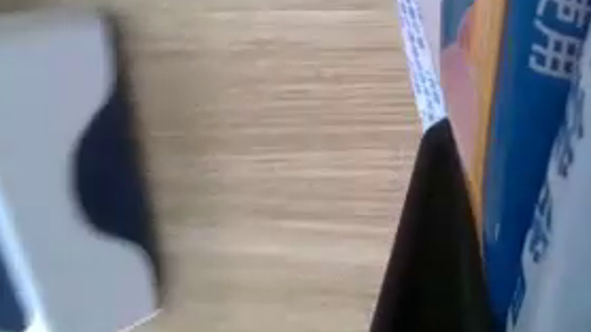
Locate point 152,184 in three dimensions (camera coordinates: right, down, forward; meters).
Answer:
(-0.048, 0.006, 0.254)

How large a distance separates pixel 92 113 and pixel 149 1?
41 mm

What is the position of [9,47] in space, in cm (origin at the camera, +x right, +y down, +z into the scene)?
(-8.0, -3.4, 21.6)

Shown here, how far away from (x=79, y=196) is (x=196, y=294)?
0.054 m

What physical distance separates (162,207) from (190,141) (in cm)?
2.7

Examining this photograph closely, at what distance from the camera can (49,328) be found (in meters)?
0.228

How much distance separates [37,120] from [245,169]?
0.063m

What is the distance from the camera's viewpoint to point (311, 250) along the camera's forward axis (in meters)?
0.236

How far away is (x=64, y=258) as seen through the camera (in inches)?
9.19

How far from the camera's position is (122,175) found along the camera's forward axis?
0.249m

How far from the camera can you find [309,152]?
0.746 ft

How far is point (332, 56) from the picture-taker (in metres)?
0.217

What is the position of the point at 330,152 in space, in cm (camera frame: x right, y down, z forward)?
(1.2, -0.5, 22.4)

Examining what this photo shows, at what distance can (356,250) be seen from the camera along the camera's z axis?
229 millimetres

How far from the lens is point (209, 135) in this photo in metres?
0.240

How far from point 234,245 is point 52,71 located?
0.079 metres

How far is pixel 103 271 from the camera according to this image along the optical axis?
24.5cm
